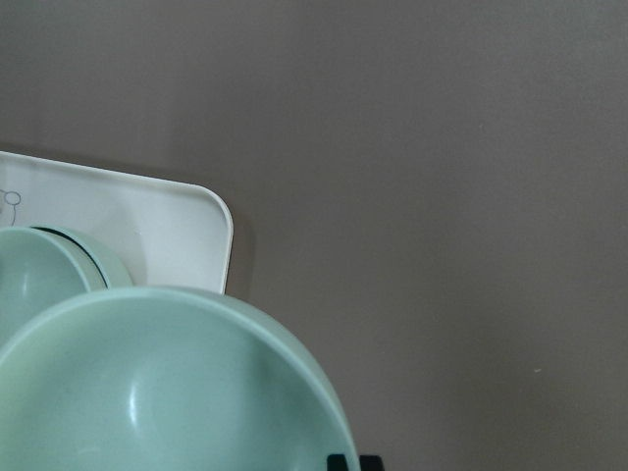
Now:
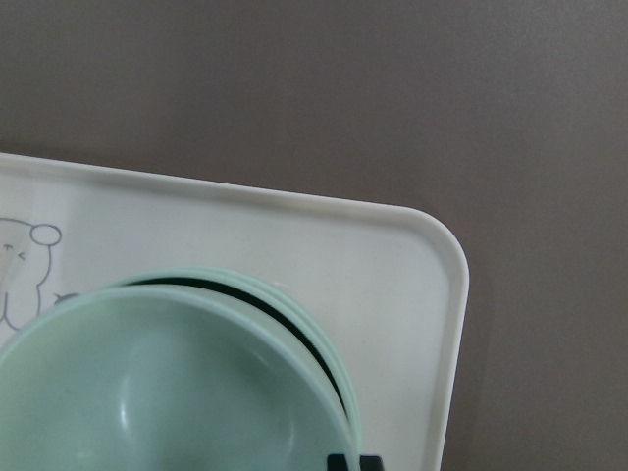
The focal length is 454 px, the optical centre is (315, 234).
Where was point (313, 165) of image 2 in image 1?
[156, 158]
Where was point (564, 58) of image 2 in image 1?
[297, 92]
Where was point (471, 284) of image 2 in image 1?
[242, 233]
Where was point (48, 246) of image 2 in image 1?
[14, 205]
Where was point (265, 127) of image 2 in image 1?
[130, 133]
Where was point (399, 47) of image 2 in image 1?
[204, 84]
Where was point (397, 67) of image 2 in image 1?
[203, 97]
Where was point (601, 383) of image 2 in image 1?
[315, 298]
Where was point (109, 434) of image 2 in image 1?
[28, 308]
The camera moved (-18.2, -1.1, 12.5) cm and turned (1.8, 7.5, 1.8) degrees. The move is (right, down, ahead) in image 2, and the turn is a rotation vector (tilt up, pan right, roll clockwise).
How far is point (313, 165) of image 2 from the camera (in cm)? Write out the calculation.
Match in image 1: (156, 158)
Lens distortion: small
Without the rotation = (156, 158) rotated by (-1.8, -7.5, -1.8) degrees = (84, 175)
Disparity in x = 84 - 313 = -229 px
Pixels from centre = 84 - 315 = -231 px
Depth = (focal length × move right - pixels from centre × move ahead) / disparity = (454 × (-18.2) - (-231) × 12.5) / (-229) = (-8262.8 - (-2887.5)) / (-229) = -5375.3 / (-229) = 23.5 cm
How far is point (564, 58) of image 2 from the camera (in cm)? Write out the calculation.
Match in image 1: (297, 92)
Lens distortion: small
Without the rotation = (297, 92) rotated by (-1.8, -7.5, -1.8) degrees = (233, 107)
Disparity in x = 233 - 564 = -331 px
Pixels from centre = 233 - 315 = -82 px
Depth = (focal length × move right - pixels from centre × move ahead) / disparity = (454 × (-18.2) - (-82) × 12.5) / (-331) = (-8262.8 - (-1025)) / (-331) = -7237.8 / (-331) = 21.9 cm
